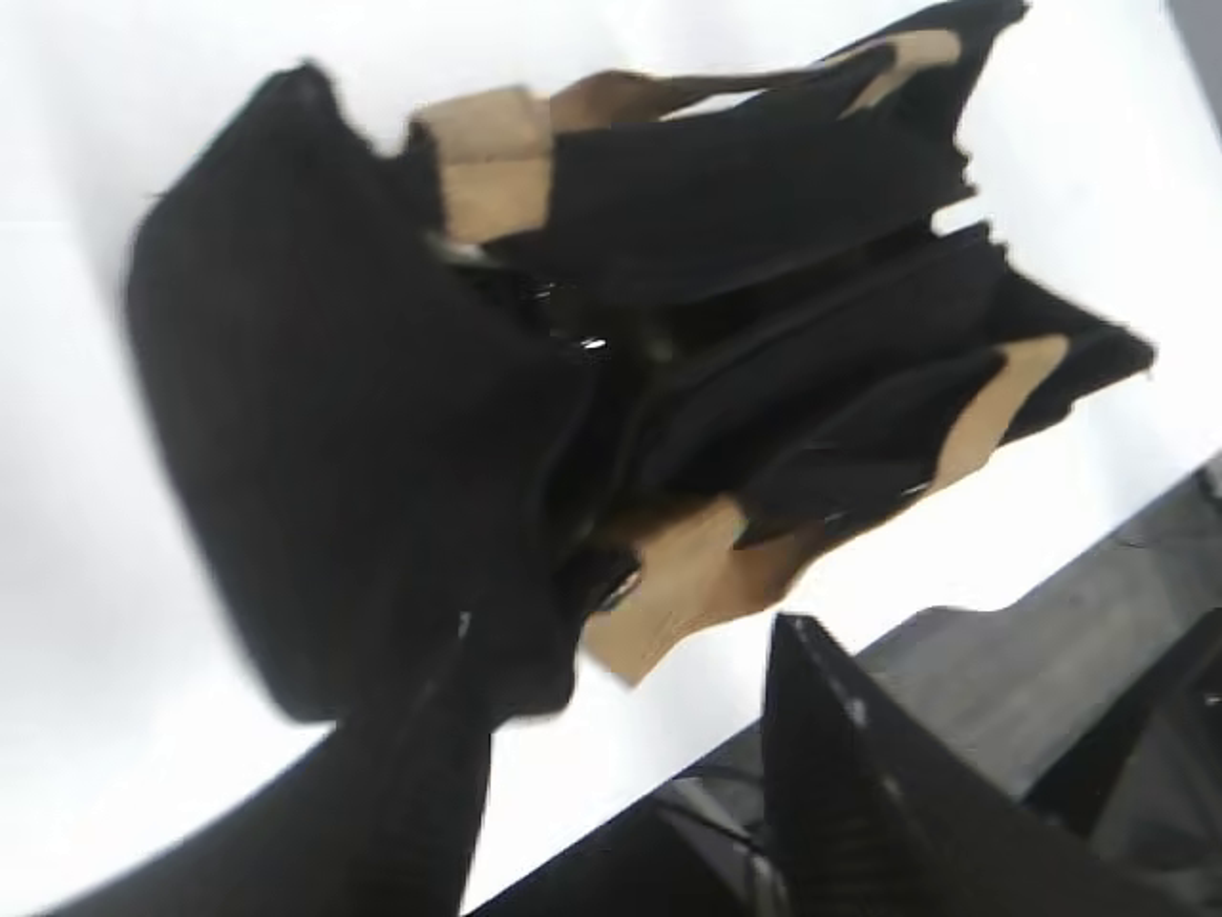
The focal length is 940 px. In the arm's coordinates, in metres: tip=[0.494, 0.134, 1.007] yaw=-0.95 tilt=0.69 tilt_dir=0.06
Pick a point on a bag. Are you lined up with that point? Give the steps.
Bag: at (365, 423)
Spot straight below the gripper: (340, 638)
Gap right in the picture ≈ -0.019 m (measured parallel to the ground, though from here the point appears right of the landing spot)
Gap up in the picture ≈ 0.051 m
Picture right, in the arm's axes = (cos(yaw), sin(yaw)) = (cos(-0.95), sin(-0.95)) = (0.582, -0.813)
Picture up, in the arm's axes = (-sin(yaw), cos(yaw)) = (0.813, 0.582)
Move = gap right × picture right + gap up × picture up = -0.019 × (0.582, -0.813) + 0.051 × (0.813, 0.582) = (0.030, 0.045) m
New position = tip + move = (0.494, 0.134) + (0.030, 0.045) = (0.524, 0.179) m
Distance to move = √(0.030² + 0.045²) = 0.054 m
Lined up (within 0.02 m)? 0.054 ≥ 0.02, so no
